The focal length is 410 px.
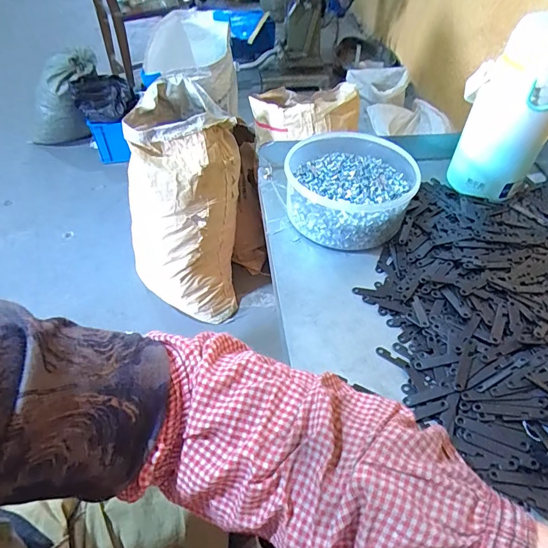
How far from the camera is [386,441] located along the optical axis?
0.236 metres

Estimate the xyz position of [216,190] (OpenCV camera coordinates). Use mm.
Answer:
(-167, -242, 1204)

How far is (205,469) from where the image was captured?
25.7 cm

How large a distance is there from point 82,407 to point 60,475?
3.8 cm

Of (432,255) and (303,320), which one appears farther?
(432,255)

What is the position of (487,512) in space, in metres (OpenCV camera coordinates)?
(0.113, 0.126, 0.220)

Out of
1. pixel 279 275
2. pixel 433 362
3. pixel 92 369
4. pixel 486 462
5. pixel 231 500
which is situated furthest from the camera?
pixel 279 275

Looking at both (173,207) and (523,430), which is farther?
(173,207)

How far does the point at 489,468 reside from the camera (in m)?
0.305

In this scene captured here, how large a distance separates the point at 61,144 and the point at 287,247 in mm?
2031

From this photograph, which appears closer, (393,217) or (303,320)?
(303,320)

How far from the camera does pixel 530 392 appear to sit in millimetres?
330

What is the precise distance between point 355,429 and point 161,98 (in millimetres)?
1380

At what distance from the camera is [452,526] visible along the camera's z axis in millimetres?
210

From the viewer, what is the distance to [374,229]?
0.453 meters

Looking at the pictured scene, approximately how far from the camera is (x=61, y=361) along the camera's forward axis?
0.742 feet

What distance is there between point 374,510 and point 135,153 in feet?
3.740

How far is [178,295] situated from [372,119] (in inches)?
52.49

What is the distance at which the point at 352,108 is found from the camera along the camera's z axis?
1.221m

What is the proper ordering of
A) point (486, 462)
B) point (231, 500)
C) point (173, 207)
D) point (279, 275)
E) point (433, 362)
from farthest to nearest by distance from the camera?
point (173, 207)
point (279, 275)
point (433, 362)
point (486, 462)
point (231, 500)

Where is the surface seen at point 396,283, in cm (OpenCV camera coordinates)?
(12.8, 1.0, 43.3)

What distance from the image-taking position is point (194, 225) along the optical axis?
4.008ft

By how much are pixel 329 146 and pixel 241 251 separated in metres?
1.094
